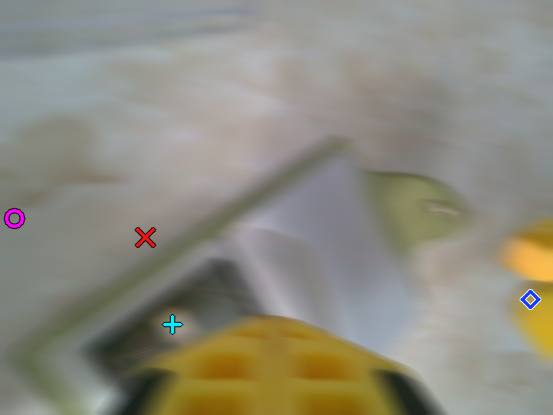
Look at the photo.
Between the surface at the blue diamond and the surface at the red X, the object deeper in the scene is the surface at the red X.
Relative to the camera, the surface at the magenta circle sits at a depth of 106mm.
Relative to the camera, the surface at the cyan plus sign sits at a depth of 119mm.
